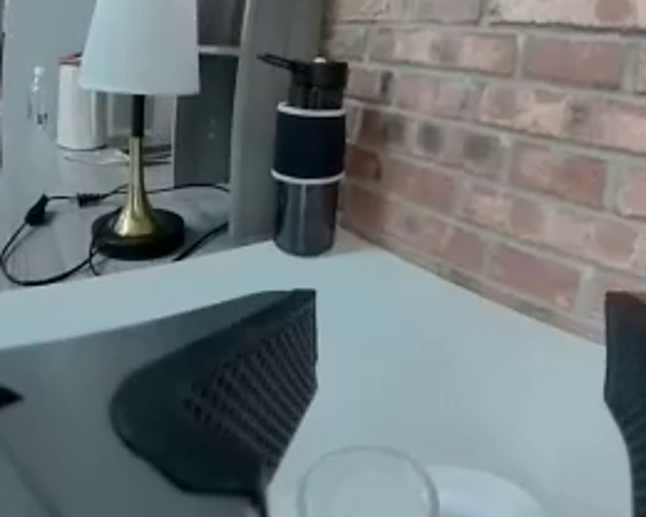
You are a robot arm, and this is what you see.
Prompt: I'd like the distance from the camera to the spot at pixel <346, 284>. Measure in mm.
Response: 470 mm

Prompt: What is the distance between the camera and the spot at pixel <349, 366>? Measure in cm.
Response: 35.4 cm

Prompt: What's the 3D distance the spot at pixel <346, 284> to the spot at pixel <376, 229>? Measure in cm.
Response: 12.0 cm

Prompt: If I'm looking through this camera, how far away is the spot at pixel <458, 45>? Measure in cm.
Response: 36.4 cm

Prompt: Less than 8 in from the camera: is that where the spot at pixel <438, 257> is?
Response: no

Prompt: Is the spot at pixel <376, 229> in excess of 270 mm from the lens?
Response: yes

